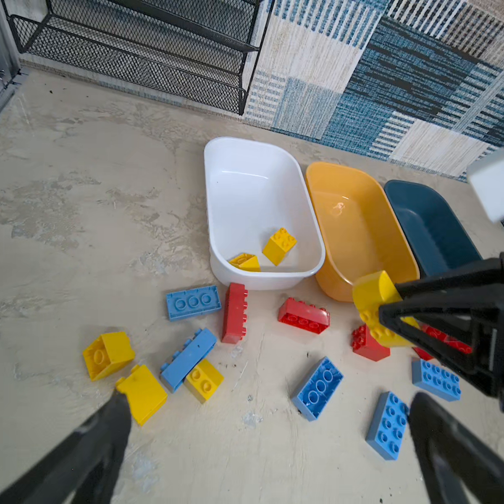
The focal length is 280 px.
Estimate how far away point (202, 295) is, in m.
0.358
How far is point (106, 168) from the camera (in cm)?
42.8
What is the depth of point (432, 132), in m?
0.706
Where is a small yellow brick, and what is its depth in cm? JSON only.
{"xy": [281, 244], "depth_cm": 41.3}
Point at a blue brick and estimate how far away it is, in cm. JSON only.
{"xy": [314, 392], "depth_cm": 33.1}
